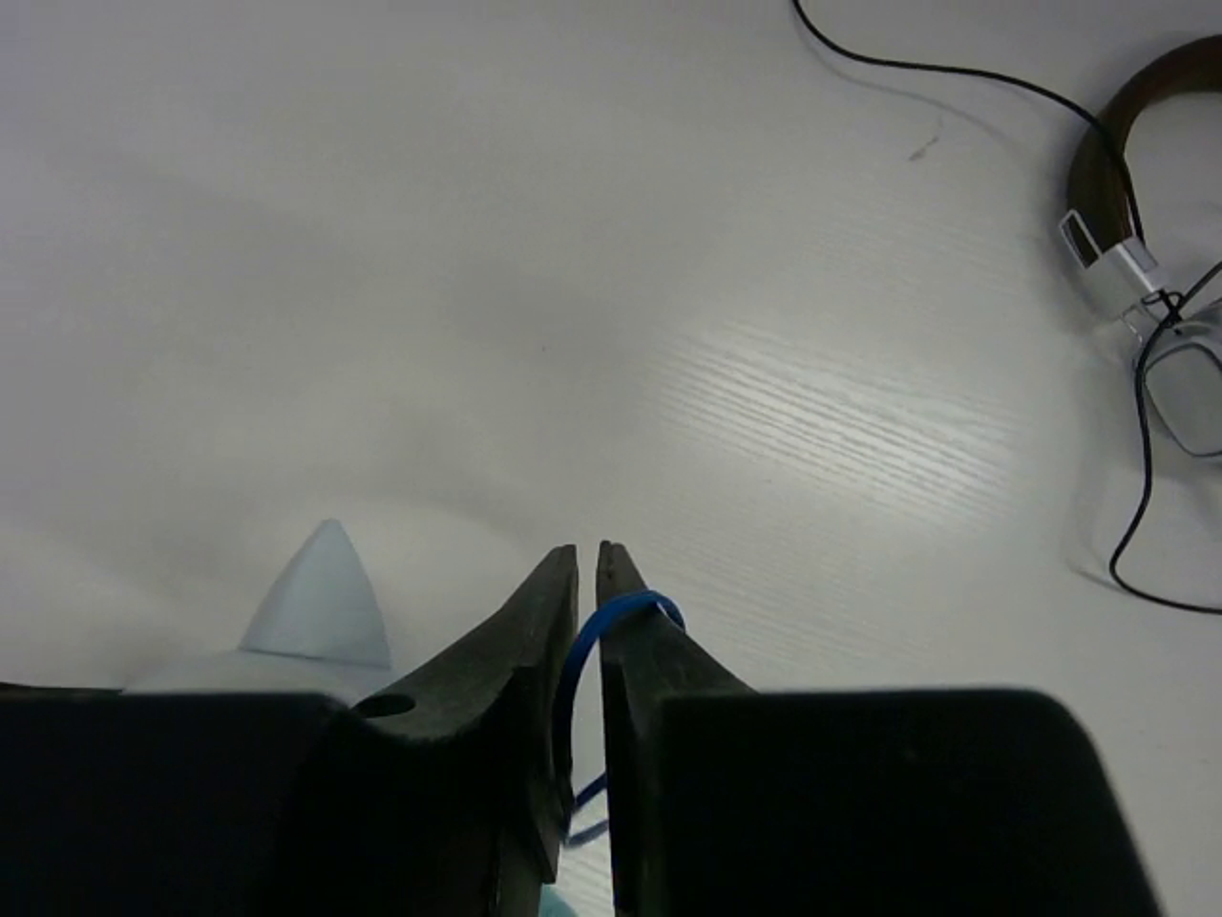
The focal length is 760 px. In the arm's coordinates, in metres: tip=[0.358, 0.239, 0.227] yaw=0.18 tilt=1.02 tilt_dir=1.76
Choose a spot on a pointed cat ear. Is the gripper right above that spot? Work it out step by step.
Pointed cat ear: at (319, 612)
Going straight down, the gripper lands at: (613, 570)
Gap right in the image: about -0.135 m
Gap up in the image: about -0.018 m
Image right, in the arm's axes = (cos(yaw), sin(yaw)) = (cos(0.18), sin(0.18)) = (0.984, 0.179)
Image up, in the arm's axes = (-sin(yaw), cos(yaw)) = (-0.179, 0.984)
Move = gap right * image right + gap up * image up = -0.135 * (0.984, 0.179) + (-0.018) * (-0.179, 0.984) = (-0.130, -0.042) m
Target = tip + move = (0.358, 0.239) + (-0.130, -0.042) = (0.228, 0.197) m
Length of the move = sqrt((-0.130)^2 + (-0.042)^2) = 0.137 m
Lined up (within 0.02 m)? 0.137 >= 0.02, so no
